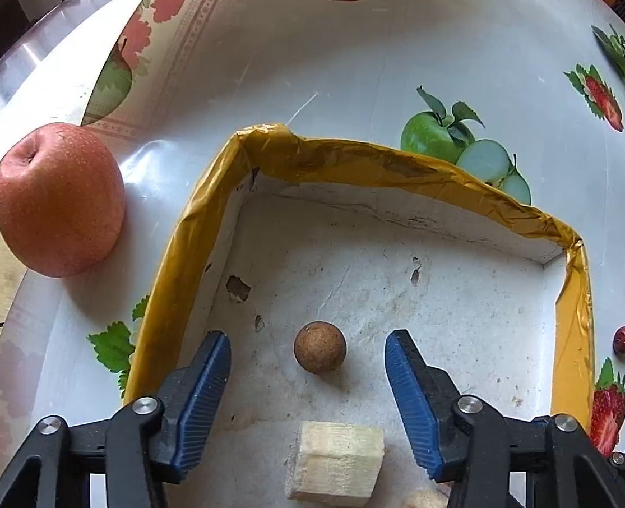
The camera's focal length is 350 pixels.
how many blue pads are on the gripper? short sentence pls There are two blue pads.
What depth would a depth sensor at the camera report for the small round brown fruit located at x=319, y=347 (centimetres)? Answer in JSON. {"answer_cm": 13.0}
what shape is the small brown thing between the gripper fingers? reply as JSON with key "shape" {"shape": "sphere"}
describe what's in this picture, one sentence A gripper is over a white tray edged with yellow tape that holds a brown item and a pale block, with a reddish apple beside it on a fruit-print tablecloth.
